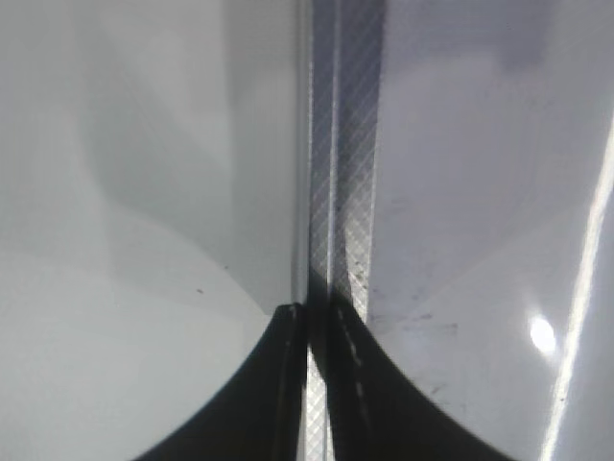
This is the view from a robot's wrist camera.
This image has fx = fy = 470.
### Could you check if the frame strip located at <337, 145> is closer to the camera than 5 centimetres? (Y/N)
N

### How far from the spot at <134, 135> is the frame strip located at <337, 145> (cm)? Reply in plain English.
Straight-line distance, the frame strip located at <337, 145> to the spot at <134, 135>: 4.7 centimetres.

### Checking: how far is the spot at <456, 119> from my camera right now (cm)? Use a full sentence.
From where the picture was taken, the spot at <456, 119> is about 11.2 centimetres away.

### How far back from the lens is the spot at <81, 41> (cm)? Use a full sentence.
The distance from the camera to the spot at <81, 41> is 10.0 centimetres.

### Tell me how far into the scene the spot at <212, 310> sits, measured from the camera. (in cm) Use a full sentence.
Looking through the camera, the spot at <212, 310> is about 12.8 centimetres away.

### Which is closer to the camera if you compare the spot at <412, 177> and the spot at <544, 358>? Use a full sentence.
Weighing the spot at <412, 177> against the spot at <544, 358> for camera distance, the nearer is the spot at <412, 177>.

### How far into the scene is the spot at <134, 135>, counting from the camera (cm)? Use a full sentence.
Looking through the camera, the spot at <134, 135> is about 10.8 centimetres away.

